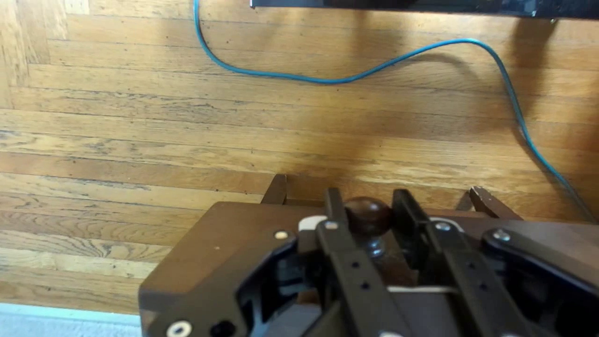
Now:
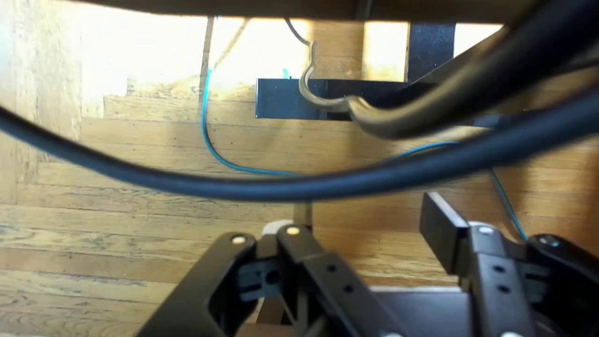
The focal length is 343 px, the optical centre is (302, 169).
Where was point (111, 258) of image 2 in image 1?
[113, 163]
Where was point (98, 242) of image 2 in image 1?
[100, 147]
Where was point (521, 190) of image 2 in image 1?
[533, 94]
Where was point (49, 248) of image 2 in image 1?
[53, 153]
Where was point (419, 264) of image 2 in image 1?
[419, 170]
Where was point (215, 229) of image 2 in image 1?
[214, 134]
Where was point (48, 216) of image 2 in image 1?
[46, 121]
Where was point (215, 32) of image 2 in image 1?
out of view
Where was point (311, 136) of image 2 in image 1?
[313, 34]
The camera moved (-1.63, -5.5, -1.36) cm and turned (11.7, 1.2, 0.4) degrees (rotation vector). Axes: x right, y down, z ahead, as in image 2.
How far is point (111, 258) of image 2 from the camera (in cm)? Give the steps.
In image 1: (113, 163)
Lens distortion: small
Without the rotation = (113, 163) rotated by (-11.7, -1.2, -0.4) degrees = (100, 236)
Parallax in y = 236 − 258 = -22 px
Pixels from centre = 236 − 169 = 67 px
Depth = (focal length × move down − pixels from centre × move ahead) ÷ parallax = (343 × (-5.5) − 67 × (-1.36)) ÷ (-22) = (-1886.5 − (-91.12)) ÷ (-22) = -1795.38 ÷ (-22) = 81.6 cm
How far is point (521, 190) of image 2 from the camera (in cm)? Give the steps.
In image 1: (533, 94)
Lens distortion: small
Without the rotation = (533, 94) rotated by (-11.7, -1.2, -0.4) degrees = (517, 164)
Parallax in y = 164 − 190 = -26 px
Pixels from centre = 164 − 169 = -5 px
Depth = (focal length × move down − pixels from centre × move ahead) ÷ parallax = (343 × (-5.5) − (-5) × (-1.36)) ÷ (-26) = (-1886.5 − 6.8) ÷ (-26) = -1893.3 ÷ (-26) = 72.8 cm
